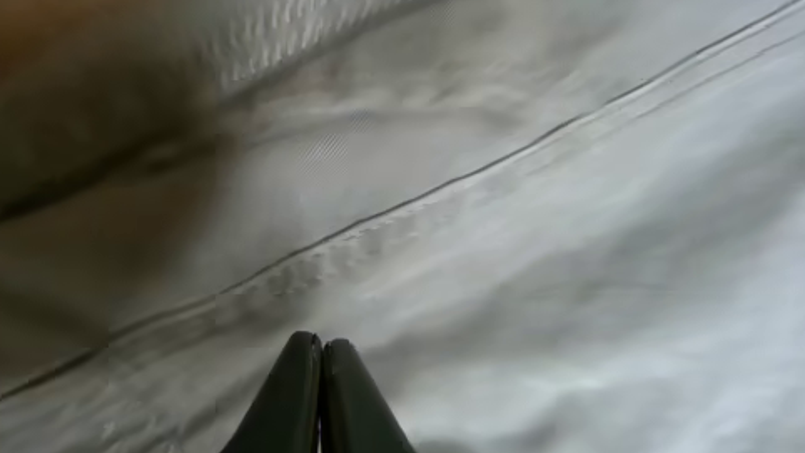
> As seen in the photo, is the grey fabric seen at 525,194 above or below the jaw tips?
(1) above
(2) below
(1) above
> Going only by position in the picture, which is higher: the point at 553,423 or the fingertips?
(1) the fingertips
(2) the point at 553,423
(1) the fingertips
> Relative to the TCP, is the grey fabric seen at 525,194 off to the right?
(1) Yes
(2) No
(1) Yes
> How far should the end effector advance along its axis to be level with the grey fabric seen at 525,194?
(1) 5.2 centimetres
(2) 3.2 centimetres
(1) 5.2 centimetres
